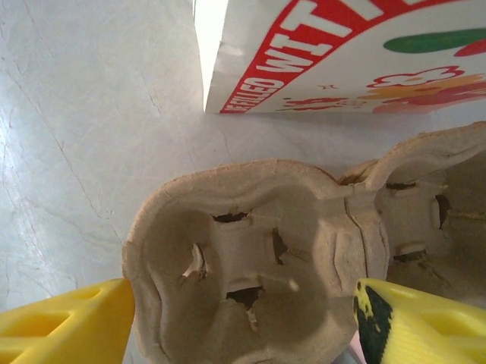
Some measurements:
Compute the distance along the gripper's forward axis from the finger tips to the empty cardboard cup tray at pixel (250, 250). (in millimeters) 71 mm
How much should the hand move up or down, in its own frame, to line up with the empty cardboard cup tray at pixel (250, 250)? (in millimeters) down 40 mm
